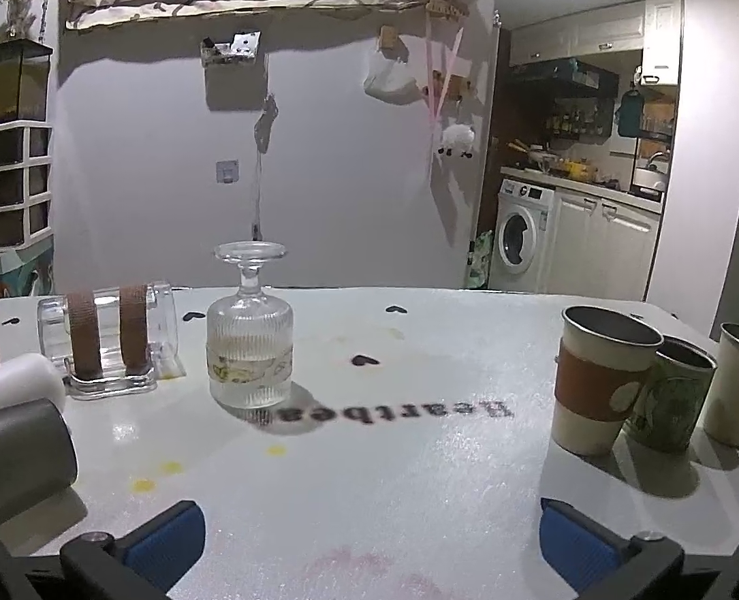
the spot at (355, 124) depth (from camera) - 1.23m
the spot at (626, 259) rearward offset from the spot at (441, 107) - 0.91m
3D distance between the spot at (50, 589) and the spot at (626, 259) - 2.44m
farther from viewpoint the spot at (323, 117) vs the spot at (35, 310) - The spot at (323, 117)
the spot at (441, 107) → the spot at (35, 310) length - 1.05m
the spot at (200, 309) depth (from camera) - 0.60m
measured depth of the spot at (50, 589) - 0.07m
